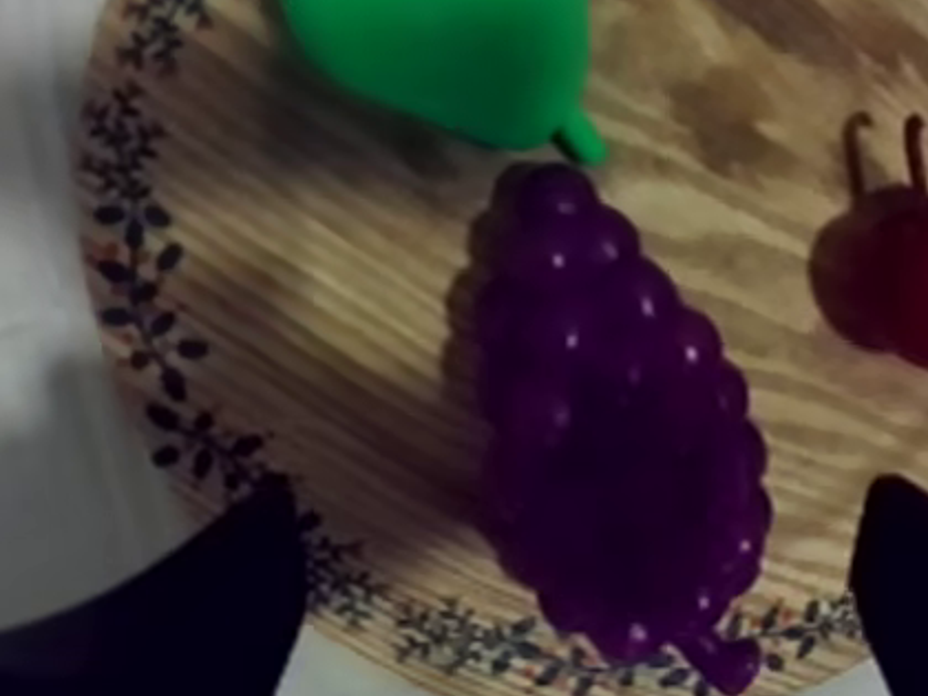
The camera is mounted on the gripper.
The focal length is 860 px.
Verify: width of the grapes > 40 mm? (yes/no) Answer: yes
real length of the grapes? Answer: 107 mm
Along the viewing direction, how far away is the green pear? Answer: 161 mm
If I drew a straight line from the grapes at x=615, y=438 to the green pear at x=447, y=20, how long would it be? Answer: 94 mm
